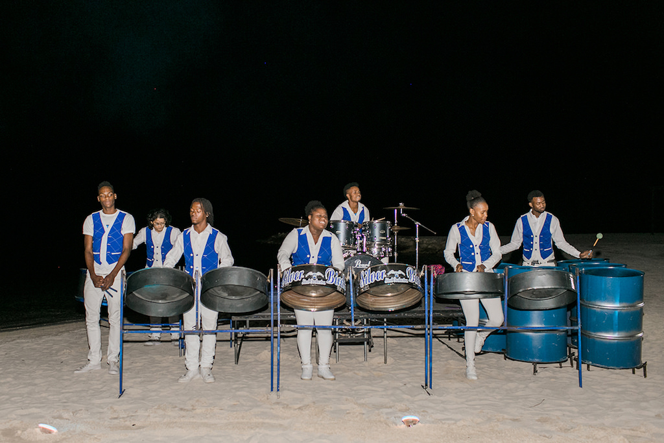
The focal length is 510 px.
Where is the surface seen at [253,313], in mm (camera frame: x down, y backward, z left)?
(713, -3969, 610)

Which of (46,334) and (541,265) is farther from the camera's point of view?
(46,334)

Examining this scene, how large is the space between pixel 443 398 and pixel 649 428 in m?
1.06

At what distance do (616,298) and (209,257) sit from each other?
107 inches

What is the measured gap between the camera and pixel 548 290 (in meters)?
3.40

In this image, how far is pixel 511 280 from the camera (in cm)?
325

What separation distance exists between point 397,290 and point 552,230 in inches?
67.7

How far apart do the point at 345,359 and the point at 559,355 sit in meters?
1.56

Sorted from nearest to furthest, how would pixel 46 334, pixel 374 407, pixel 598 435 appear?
pixel 598 435, pixel 374 407, pixel 46 334

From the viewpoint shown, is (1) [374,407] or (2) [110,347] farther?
(2) [110,347]

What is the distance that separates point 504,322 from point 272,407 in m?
1.63

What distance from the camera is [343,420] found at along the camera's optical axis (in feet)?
9.00

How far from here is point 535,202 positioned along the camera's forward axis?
4.19 meters

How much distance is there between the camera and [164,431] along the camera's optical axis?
2.58 meters

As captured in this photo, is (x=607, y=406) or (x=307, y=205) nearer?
(x=607, y=406)

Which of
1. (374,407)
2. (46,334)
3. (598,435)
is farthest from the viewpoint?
(46,334)

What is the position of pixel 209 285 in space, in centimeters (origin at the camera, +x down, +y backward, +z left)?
(38, -301, 72)

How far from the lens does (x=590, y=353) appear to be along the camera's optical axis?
3.52 meters

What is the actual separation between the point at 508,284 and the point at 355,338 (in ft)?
4.09

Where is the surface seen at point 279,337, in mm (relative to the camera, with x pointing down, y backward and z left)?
(727, -3207, 331)

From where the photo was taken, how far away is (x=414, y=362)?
390 cm

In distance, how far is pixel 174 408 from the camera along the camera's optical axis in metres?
2.89

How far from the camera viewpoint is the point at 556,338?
360 cm
